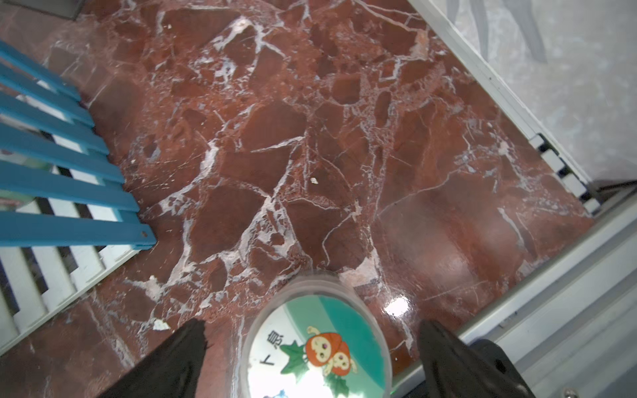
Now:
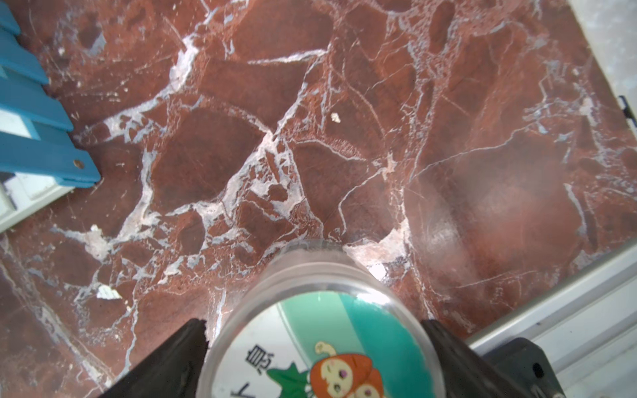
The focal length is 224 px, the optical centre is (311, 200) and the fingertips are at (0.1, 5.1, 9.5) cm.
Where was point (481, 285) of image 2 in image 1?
[443, 297]
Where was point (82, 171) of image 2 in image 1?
[146, 238]
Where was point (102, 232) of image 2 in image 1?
[157, 280]
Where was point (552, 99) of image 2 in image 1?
[475, 146]
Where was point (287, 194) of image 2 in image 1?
[284, 239]
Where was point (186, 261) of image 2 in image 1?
[214, 296]
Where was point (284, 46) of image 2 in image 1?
[275, 137]
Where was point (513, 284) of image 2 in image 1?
[470, 293]
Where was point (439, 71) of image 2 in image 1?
[385, 138]
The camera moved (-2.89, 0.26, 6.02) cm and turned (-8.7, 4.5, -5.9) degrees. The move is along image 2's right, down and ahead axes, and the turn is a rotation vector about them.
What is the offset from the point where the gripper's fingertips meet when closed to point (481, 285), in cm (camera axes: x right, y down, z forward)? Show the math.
In image 1: (443, 297)
Lens distortion: small
With the camera's turn undone = (443, 297) rotated by (8.7, -4.5, 5.9) degrees = (406, 267)
Parallax in x = 406 - 481 = -75 px
Pixels from centre = 406 - 311 = 95 px
Depth = (focal length * move right - pixels from centre * move ahead) / parallax = (224 * (-2.89) - 95 * 6.02) / (-75) = (-647.36 - 571.9) / (-75) = -1219.26 / (-75) = 16.3 cm
Right of the camera ~ 12.5 cm
Down from the camera ~ 5.8 cm
Offset = (right, down, depth) - fingertips = (12.5, 5.8, 16.3) - (0.1, 5.1, 9.5) = (12.4, 0.7, 6.8) cm
Would the fingertips close on that exact spot? no
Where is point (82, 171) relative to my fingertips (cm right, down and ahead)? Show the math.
In image 1: (146, 238)
Lens distortion: small
With the camera's turn undone = (146, 238) rotated by (8.7, -4.5, 5.9) degrees = (117, 186)
Parallax in x = 117 - 82 = 35 px
Pixels from centre = 117 - 311 = -194 px
Depth = (focal length * move right - pixels from centre * move ahead) / parallax = (224 * (-2.89) - (-194) * 6.02) / 35 = (-647.36 - (-1167.88)) / 35 = 520.52 / 35 = 14.9 cm
Right of the camera = (x - centre x) * depth / focal length = (82 - 311) * 14.9 / 224 = -15.2 cm
Down from the camera = (y - centre y) * depth / focal length = (171 - 200) * 14.9 / 224 = -1.9 cm
Offset = (right, down, depth) - fingertips = (-15.2, -1.9, 14.9) - (0.1, 5.1, 9.5) = (-15.3, -7.0, 5.4) cm
Would the fingertips close on that exact spot? no
